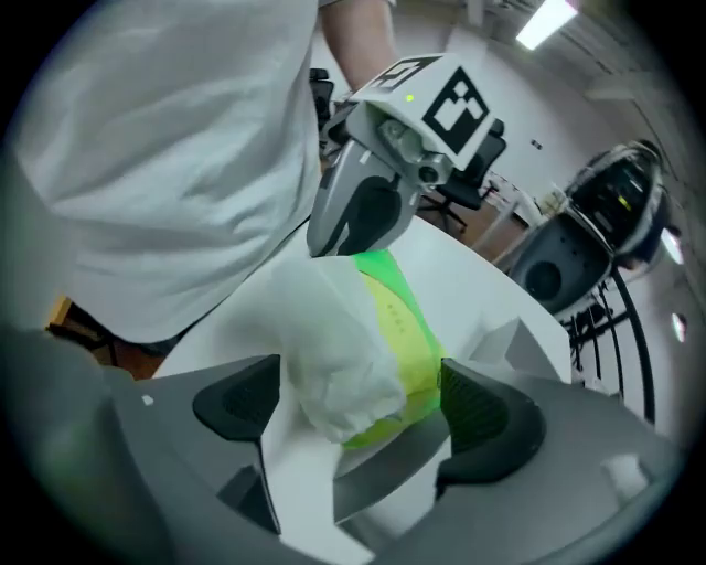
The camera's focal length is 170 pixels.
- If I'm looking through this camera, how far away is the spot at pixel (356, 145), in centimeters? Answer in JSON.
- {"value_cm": 10.2}
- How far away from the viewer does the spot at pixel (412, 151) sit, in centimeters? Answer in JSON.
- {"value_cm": 10.9}
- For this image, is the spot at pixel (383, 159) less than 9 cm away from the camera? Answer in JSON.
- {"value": false}
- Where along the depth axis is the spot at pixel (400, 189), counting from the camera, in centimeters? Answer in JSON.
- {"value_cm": 14.1}
